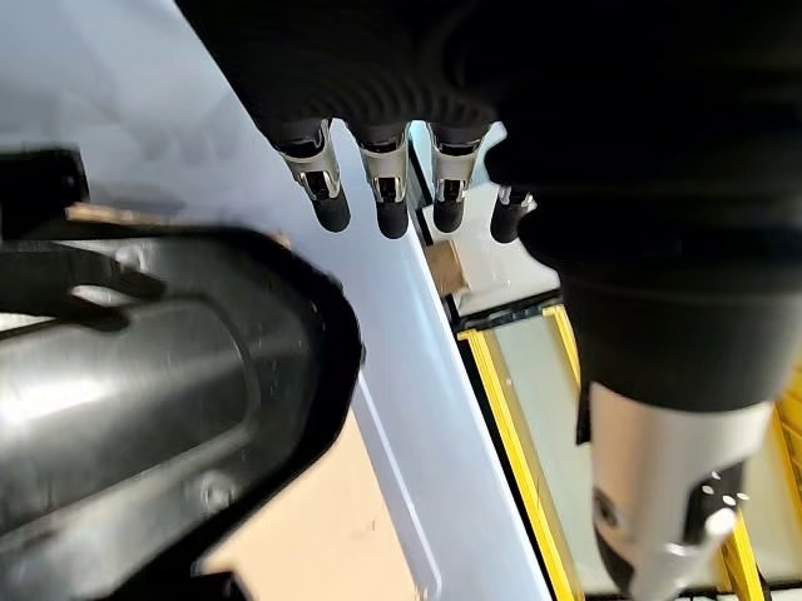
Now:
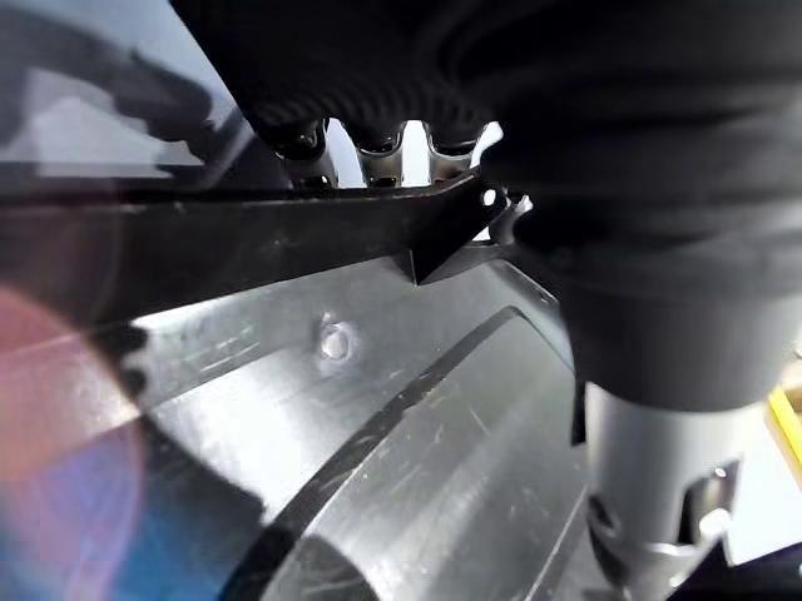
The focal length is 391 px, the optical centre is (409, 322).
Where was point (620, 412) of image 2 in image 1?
on the gripper
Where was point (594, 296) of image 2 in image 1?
on the gripper
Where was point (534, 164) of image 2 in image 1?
on the gripper
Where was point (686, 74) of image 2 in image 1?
on the gripper
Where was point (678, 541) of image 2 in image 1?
on the gripper
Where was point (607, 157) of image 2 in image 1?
on the gripper
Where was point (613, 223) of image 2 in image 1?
on the gripper
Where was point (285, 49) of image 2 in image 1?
on the gripper
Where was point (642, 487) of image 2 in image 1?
on the gripper
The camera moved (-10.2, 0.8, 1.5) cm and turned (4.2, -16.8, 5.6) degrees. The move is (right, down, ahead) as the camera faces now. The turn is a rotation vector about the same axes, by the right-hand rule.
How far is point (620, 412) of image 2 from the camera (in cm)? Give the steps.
Same point in image 1: it moves with the camera, so can't triangulate
Estimated depth ≈ 6.7 cm
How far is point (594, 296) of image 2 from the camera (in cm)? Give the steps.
Same point in image 1: it moves with the camera, so can't triangulate
Estimated depth ≈ 5.9 cm
